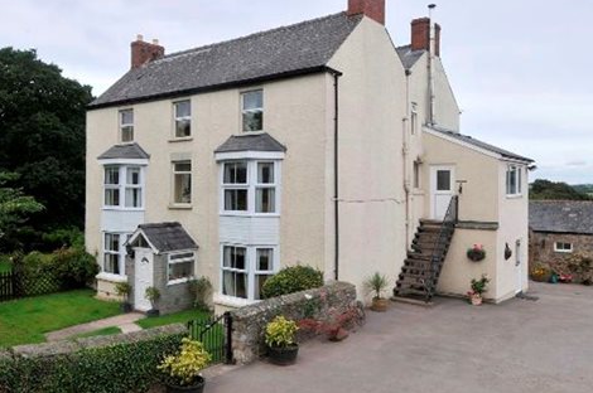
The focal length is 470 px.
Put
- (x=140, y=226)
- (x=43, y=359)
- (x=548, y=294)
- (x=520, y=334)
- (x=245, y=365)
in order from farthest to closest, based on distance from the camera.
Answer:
1. (x=548, y=294)
2. (x=140, y=226)
3. (x=520, y=334)
4. (x=245, y=365)
5. (x=43, y=359)

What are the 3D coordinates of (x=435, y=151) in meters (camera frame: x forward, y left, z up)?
(20.75, -6.05, 1.96)

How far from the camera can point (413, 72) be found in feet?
69.7

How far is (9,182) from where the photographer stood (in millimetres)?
31122

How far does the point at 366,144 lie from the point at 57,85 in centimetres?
2591

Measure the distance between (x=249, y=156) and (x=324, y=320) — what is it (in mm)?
6071

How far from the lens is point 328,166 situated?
50.9 feet

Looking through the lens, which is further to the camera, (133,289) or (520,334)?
(133,289)

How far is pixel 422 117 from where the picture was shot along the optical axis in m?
21.7

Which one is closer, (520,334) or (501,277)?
(520,334)

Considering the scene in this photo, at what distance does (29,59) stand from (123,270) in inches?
838

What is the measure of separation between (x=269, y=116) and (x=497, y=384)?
1064 cm

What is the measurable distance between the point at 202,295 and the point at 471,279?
1057 cm

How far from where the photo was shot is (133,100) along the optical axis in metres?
20.5

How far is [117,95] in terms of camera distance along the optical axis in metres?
22.0

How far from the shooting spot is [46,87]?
32.7 meters

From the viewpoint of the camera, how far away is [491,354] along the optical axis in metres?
12.3

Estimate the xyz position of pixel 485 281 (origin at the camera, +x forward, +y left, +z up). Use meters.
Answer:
(18.60, -7.24, -3.26)

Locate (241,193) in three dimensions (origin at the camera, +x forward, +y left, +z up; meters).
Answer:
(16.74, 1.96, 0.12)

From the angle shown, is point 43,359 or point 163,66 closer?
point 43,359

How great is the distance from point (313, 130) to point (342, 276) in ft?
16.6

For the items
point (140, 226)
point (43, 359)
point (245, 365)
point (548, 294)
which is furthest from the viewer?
point (548, 294)

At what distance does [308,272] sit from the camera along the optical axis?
15057 millimetres
